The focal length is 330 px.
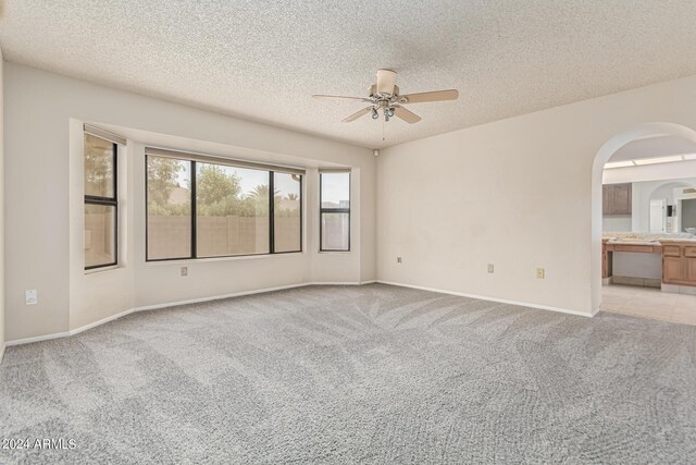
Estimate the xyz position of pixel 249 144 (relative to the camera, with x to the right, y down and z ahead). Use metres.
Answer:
(-1.39, -1.24, 4.68)

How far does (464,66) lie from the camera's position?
3.09 metres

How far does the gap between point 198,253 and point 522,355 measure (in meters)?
4.24

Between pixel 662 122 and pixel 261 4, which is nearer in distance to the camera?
pixel 261 4

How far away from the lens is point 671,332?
11.0 ft

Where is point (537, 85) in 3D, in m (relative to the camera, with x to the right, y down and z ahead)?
(2.00, -1.54, 3.49)

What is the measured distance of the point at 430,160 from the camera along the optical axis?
552cm

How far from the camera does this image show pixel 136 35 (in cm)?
258

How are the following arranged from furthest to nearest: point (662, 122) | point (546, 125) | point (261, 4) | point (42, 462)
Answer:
point (546, 125) > point (662, 122) > point (261, 4) > point (42, 462)

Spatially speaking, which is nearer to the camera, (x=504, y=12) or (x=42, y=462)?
(x=42, y=462)

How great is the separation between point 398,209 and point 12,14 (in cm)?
506

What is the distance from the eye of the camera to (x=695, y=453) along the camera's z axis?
1595 millimetres

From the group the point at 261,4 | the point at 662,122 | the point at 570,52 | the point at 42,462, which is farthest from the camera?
the point at 662,122

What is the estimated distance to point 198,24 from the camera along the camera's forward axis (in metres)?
2.45

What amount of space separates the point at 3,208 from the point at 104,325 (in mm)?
1465

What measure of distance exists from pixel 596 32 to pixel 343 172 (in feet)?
13.6

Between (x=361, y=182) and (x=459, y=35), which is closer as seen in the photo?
(x=459, y=35)

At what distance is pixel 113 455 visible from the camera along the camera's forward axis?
1.58 meters

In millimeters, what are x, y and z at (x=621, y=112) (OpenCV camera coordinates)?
(3029, -1325, 3672)

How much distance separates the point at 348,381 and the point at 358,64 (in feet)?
8.80

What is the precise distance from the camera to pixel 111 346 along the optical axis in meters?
2.99

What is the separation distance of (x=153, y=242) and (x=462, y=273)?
14.6 feet

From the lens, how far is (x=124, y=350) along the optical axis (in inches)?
115
